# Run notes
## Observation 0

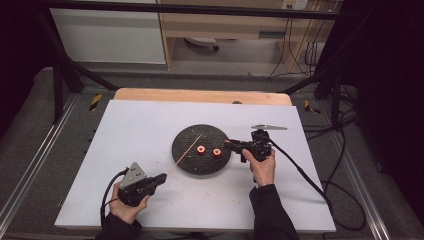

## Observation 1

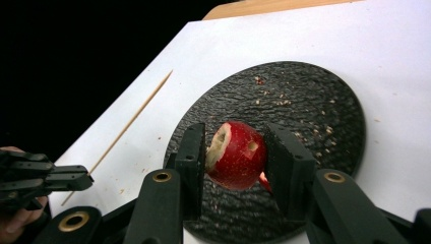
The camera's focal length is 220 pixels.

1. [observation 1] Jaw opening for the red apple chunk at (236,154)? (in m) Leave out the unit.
0.025
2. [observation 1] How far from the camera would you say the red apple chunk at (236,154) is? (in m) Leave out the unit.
0.088
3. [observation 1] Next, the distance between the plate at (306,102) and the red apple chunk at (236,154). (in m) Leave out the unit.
0.159
